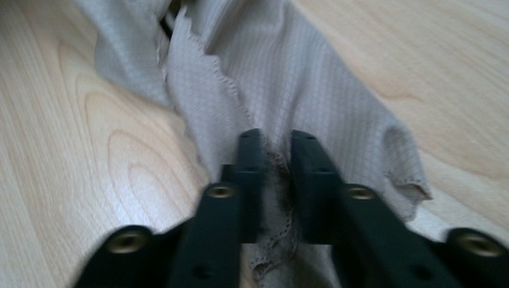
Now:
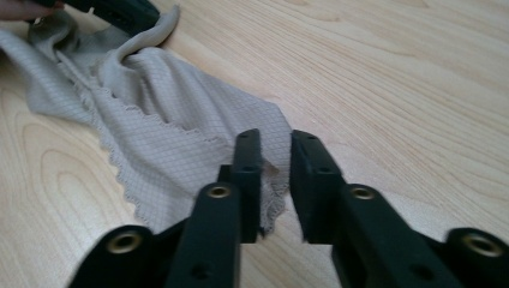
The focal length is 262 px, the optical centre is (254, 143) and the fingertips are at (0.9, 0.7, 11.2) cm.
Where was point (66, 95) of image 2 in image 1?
[145, 68]
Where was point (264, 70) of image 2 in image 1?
[398, 57]
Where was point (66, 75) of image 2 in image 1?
[150, 33]
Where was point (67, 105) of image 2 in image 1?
[146, 81]
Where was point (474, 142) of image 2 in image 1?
out of view
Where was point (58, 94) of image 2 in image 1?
[135, 66]
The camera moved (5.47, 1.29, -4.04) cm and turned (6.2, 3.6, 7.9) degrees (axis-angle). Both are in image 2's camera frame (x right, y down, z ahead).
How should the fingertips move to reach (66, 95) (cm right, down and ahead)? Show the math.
Same point in image 1: (145, 68)
Lens distortion: small
Without the rotation = (145, 68) rotated by (-6.2, -3.6, -7.9) degrees = (120, 113)
Parallax in x = 120 - 66 = 54 px
Pixels from centre = 120 - 254 = -134 px
Depth = (focal length * move right - pixels from centre * move ahead) / parallax = (262 * 5.47 - (-134) * (-4.04)) / 54 = (1433.14 - 541.36) / 54 = 891.78 / 54 = 16.5 cm
Right of the camera = (x - centre x) * depth / focal length = (66 - 254) * 16.5 / 262 = -11.8 cm
Down from the camera = (y - centre y) * depth / focal length = (95 - 143) * 16.5 / 262 = -3.0 cm
From the fingertips = (right, down, depth) - fingertips = (-11.8, -3.0, 16.5) - (0.9, 0.7, 11.2) = (-12.7, -3.7, 5.3) cm
Between the fingers? no
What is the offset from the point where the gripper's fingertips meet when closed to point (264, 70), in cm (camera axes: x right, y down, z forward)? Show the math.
Same point in image 1: (398, 57)
Lens distortion: small
Without the rotation = (398, 57) rotated by (-6.2, -3.6, -7.9) degrees = (363, 73)
Parallax in x = 363 - 264 = 99 px
Pixels from centre = 363 - 254 = 109 px
Depth = (focal length * move right - pixels from centre * move ahead) / parallax = (262 * 5.47 - 109 * (-4.04)) / 99 = (1433.14 - (-440.36)) / 99 = 1873.5 / 99 = 18.9 cm
Right of the camera = (x - centre x) * depth / focal length = (264 - 254) * 18.9 / 262 = 0.7 cm
Down from the camera = (y - centre y) * depth / focal length = (70 - 143) * 18.9 / 262 = -5.3 cm
From the fingertips = (right, down, depth) - fingertips = (0.7, -5.3, 18.9) - (0.9, 0.7, 11.2) = (-0.2, -6.0, 7.7) cm
Between the fingers? no
